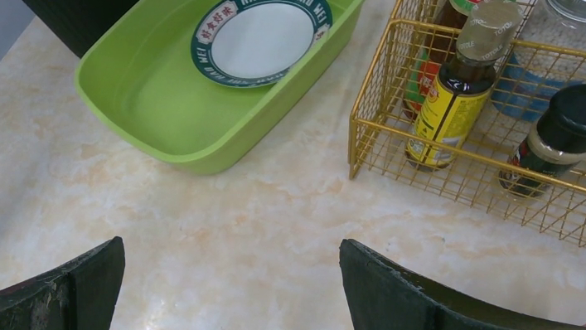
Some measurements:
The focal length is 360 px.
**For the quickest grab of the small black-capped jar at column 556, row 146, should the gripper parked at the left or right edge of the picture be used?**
right

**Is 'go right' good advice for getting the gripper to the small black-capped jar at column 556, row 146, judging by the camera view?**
yes

